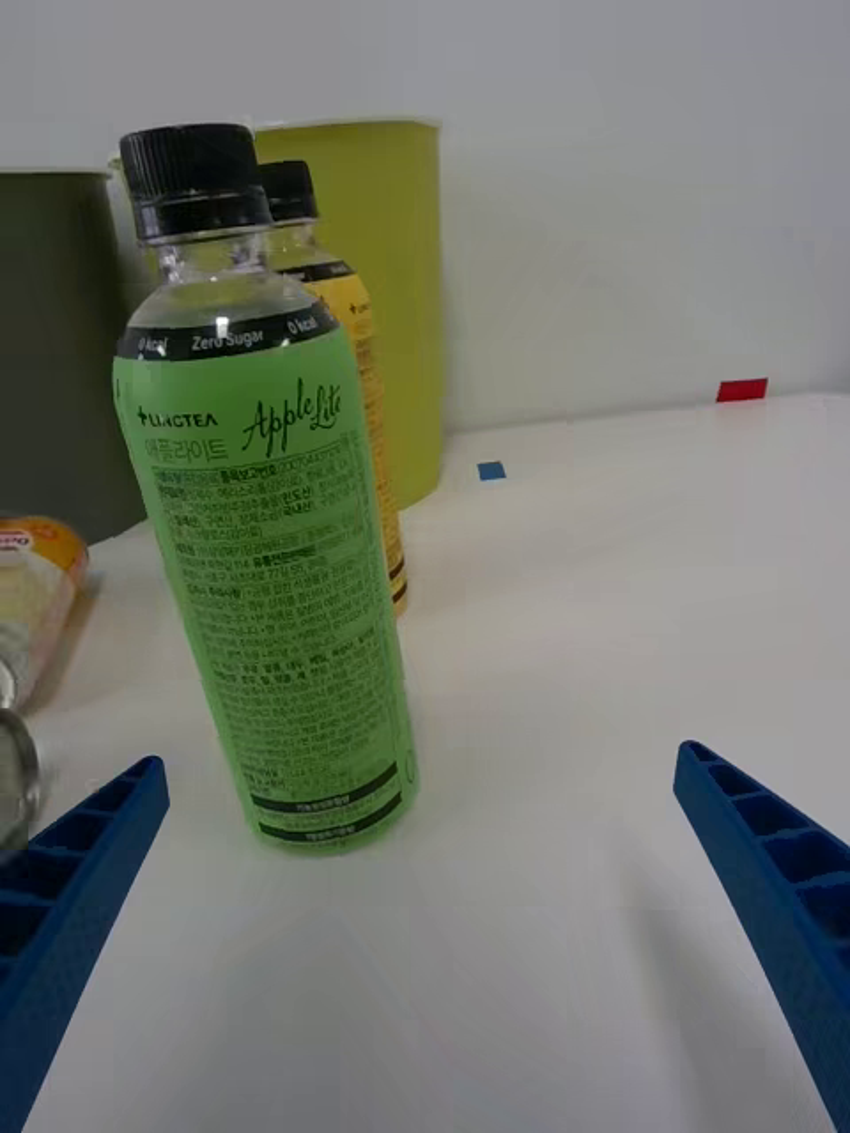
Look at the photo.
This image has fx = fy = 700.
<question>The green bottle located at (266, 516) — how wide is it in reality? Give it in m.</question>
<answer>About 0.059 meters across.</answer>
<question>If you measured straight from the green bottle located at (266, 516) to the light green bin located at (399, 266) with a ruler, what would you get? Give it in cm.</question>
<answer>Estimated: 29.4 centimeters.</answer>
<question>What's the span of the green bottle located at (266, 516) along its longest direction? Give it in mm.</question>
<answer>197 millimeters end to end.</answer>
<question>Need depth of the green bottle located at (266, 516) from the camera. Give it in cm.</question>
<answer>It's roughly 16.8 centimeters from the lens.</answer>
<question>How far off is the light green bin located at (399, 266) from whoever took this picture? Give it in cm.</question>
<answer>Close to 41.0 centimeters.</answer>
